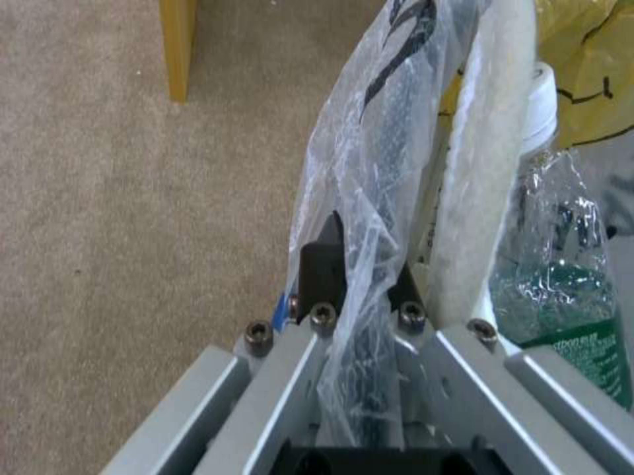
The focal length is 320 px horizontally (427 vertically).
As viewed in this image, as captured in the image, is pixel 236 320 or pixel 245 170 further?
pixel 245 170

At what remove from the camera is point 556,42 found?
0.14 m

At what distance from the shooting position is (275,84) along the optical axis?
620mm

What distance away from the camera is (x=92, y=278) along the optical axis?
0.39 m

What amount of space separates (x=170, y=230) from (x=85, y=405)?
0.588ft

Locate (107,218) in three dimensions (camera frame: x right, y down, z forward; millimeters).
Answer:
(-276, -21, 422)

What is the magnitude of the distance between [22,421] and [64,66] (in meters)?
0.42

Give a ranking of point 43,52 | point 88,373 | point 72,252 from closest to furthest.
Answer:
1. point 88,373
2. point 72,252
3. point 43,52

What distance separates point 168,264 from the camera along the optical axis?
417 mm

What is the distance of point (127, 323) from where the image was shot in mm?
374

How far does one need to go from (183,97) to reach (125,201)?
17.5cm

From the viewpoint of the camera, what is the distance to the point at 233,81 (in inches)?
23.41

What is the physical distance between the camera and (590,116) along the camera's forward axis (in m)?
0.15

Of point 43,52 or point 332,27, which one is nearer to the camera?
point 43,52

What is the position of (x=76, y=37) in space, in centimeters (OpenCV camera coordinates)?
(-41.2, -26.1, 54.9)

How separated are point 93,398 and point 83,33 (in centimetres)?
48.6

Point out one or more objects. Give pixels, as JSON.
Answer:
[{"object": "slipper", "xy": [475, 165]}]

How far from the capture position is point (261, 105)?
1.917 feet
